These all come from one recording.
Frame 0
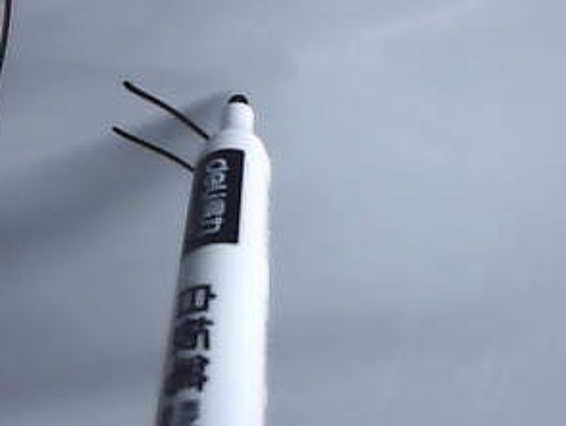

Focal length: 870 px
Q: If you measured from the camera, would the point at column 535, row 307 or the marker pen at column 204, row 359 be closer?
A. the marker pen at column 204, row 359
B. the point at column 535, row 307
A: A. the marker pen at column 204, row 359
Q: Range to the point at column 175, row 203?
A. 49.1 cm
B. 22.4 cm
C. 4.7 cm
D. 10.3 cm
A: B. 22.4 cm
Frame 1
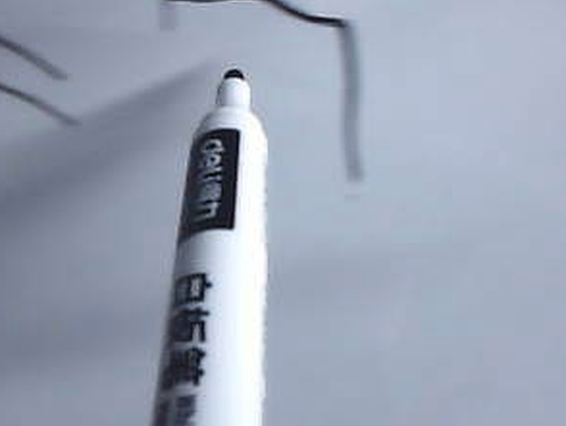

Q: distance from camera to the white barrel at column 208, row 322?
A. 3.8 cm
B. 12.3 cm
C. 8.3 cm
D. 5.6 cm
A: B. 12.3 cm
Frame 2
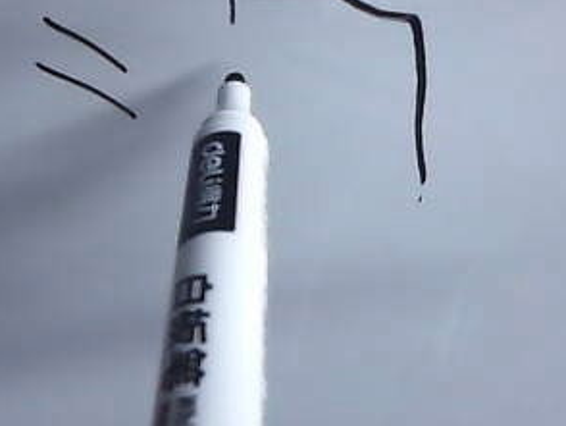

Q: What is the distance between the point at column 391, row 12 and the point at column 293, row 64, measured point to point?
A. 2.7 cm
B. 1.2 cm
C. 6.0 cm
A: A. 2.7 cm
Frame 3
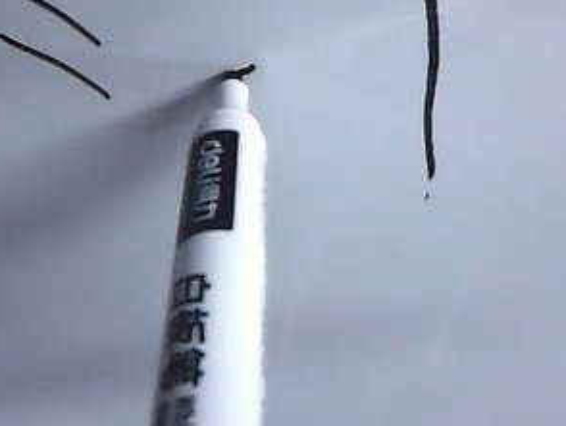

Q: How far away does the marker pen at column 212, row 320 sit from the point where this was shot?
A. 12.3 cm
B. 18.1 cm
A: A. 12.3 cm
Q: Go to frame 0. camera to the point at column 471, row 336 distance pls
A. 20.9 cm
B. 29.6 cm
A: A. 20.9 cm
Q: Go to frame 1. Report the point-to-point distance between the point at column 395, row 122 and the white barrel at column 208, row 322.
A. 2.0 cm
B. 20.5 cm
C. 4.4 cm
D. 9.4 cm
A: D. 9.4 cm
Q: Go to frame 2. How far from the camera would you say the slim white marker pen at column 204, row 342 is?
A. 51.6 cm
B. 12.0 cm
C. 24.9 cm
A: B. 12.0 cm
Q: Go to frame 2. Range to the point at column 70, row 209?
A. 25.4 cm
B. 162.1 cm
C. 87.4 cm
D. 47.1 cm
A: A. 25.4 cm
